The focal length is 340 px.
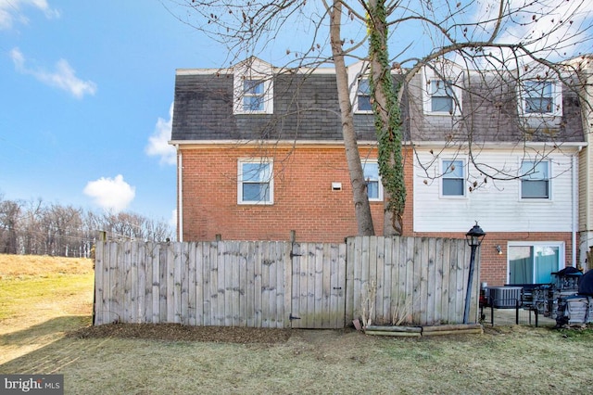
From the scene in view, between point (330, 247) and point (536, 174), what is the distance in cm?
808

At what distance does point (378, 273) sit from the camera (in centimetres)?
626

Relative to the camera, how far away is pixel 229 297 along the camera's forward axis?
20.9 feet

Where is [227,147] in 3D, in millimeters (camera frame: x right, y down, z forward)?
(-2071, -1487, 10273)

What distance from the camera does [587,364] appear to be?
4.81 metres

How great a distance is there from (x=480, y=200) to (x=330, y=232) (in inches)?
186

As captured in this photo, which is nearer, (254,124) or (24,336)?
(24,336)

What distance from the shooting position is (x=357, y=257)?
6316 mm

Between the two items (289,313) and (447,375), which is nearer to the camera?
(447,375)

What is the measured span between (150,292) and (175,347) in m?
1.43

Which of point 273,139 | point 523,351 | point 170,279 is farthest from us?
point 273,139

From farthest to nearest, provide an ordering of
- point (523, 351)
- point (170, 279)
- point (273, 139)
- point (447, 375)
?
point (273, 139) → point (170, 279) → point (523, 351) → point (447, 375)

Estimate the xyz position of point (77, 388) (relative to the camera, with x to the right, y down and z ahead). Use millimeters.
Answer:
(-2514, 2184, 3928)

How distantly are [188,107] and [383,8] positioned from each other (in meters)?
6.44

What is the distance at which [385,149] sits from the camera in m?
6.86

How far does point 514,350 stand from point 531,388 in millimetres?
1457

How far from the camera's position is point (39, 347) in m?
5.38

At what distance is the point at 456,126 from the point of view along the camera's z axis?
35.5ft

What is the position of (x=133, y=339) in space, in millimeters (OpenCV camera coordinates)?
(-2729, 2387, 5746)

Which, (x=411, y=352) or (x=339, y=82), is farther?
(x=339, y=82)

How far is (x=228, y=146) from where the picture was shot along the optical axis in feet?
33.6

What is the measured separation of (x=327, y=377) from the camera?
427 cm

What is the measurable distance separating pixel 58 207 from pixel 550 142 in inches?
1990
